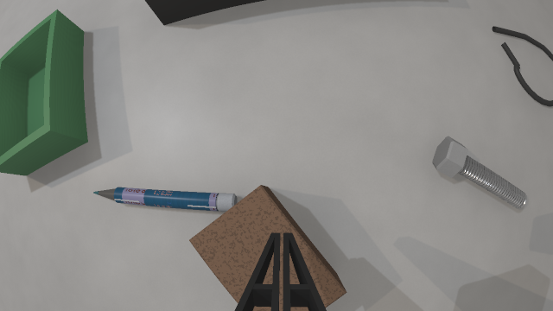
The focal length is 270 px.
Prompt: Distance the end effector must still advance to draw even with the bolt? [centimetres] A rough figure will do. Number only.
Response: 4

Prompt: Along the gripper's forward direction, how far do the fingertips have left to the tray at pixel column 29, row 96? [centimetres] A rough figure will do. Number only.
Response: 10

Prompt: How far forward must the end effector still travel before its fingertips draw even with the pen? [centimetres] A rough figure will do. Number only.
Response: 5

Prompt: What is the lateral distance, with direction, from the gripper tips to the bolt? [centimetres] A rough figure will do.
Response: right 9

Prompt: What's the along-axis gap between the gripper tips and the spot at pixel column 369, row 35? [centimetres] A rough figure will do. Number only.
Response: 10

